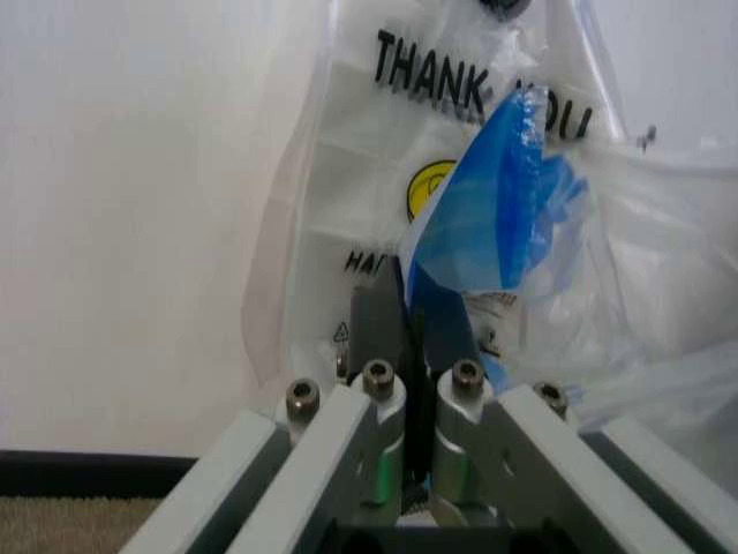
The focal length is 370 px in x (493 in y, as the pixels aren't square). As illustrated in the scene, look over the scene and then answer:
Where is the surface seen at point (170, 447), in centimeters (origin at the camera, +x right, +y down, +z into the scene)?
(-24.3, 15.6, 45.6)

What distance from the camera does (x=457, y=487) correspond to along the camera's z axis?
0.091 m

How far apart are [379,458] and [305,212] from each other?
24.5 centimetres

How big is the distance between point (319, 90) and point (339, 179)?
6.1cm

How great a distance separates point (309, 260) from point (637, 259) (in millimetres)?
466

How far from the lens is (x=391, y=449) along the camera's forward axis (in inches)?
3.46

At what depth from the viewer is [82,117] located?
0.324m

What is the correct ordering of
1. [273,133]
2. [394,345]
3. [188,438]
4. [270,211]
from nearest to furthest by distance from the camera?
[394,345] → [270,211] → [273,133] → [188,438]

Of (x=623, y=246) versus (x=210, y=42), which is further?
(x=623, y=246)

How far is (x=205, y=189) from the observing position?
1.203ft

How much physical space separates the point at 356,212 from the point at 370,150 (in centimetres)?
4.3

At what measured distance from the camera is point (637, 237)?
1.676 feet

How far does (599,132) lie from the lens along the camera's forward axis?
0.349m

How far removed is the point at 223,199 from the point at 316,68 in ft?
0.514

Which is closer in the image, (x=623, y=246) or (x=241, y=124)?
(x=241, y=124)

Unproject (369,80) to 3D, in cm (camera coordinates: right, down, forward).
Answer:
(0.2, -12.0, 30.1)

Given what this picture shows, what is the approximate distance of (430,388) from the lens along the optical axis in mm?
94

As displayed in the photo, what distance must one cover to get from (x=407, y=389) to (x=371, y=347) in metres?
0.013

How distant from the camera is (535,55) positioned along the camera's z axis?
358mm

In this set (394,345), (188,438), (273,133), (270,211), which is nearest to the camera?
(394,345)

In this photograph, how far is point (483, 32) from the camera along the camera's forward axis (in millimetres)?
344

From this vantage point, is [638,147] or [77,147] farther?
[638,147]

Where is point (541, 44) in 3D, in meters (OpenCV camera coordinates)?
(0.166, -0.167, 0.354)
